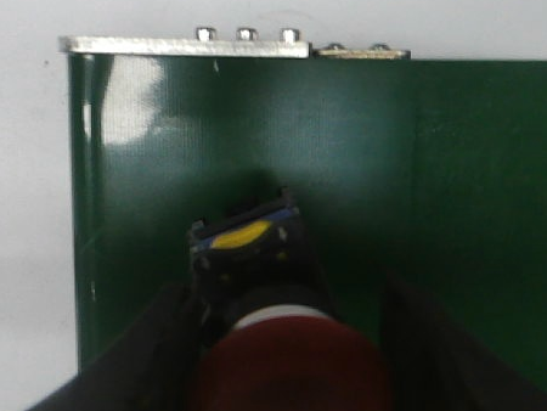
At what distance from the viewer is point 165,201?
0.20 meters

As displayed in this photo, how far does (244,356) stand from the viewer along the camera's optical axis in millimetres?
105

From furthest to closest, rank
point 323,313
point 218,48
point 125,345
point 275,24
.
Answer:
point 275,24 → point 218,48 → point 323,313 → point 125,345

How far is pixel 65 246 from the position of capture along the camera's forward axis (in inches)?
10.56

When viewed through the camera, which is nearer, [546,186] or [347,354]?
[347,354]

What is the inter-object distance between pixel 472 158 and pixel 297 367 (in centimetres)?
12.3

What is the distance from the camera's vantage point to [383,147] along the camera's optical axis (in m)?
0.20

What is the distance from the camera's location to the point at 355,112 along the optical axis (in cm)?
19.5

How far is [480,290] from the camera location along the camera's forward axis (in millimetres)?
208

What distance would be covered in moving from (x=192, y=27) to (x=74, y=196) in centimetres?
9.7

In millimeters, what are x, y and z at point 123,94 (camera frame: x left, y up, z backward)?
(48, 35, -190)

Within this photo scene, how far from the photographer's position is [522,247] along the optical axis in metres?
0.21

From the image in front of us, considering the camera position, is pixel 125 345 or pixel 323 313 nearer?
pixel 125 345

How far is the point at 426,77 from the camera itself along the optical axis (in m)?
0.19

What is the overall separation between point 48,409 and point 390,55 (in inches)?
6.04

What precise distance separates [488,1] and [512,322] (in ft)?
0.46

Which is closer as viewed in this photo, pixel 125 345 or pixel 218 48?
pixel 125 345

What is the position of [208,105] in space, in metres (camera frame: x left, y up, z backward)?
(0.021, 0.032, -0.192)

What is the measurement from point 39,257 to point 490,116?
0.646 ft

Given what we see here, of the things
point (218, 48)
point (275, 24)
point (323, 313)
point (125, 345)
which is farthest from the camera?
point (275, 24)

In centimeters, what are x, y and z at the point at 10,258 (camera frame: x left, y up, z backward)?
(11.6, -2.3, -26.8)

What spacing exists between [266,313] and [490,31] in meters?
0.20

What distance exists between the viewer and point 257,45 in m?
0.19
